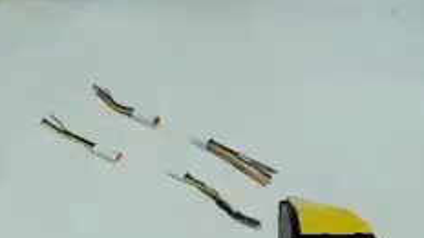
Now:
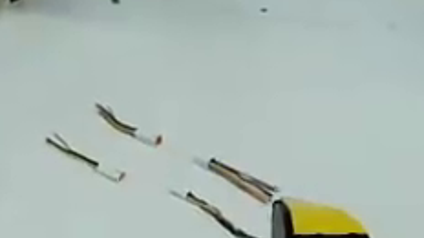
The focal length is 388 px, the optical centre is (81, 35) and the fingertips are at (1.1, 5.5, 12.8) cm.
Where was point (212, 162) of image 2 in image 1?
[210, 143]
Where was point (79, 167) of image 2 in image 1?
[75, 148]
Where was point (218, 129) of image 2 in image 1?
[215, 113]
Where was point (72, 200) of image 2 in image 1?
[68, 183]
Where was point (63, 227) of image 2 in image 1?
[59, 210]
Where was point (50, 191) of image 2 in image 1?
[46, 173]
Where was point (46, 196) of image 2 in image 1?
[42, 178]
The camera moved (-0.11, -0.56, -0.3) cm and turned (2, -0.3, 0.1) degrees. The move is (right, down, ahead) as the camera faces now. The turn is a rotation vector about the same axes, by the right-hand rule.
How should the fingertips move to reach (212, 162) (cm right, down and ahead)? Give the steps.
In image 1: (210, 143)
Lens distortion: too large to triangulate
Depth by eye: about 30.7 cm
Right of the camera: about 11.2 cm
Down from the camera: about 10.9 cm
From the fingertips = (right, down, depth) - fingertips = (11.2, 10.9, 30.7) - (1.1, 5.5, 12.8) = (10.1, 5.4, 17.9) cm
Between the fingers? no
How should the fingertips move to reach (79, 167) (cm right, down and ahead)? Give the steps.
In image 1: (75, 148)
Lens distortion: small
Without the rotation = (75, 148) rotated by (-2, 0.3, -0.1) degrees = (77, 163)
Shift in y = 163 - 167 = -4 px, too small to triangulate
Depth by eye: about 34.3 cm
Right of the camera: about -0.2 cm
Down from the camera: about 12.2 cm
From the fingertips = (right, down, depth) - fingertips = (-0.2, 12.2, 34.3) - (1.1, 5.5, 12.8) = (-1.3, 6.7, 21.5) cm
Between the fingers? no
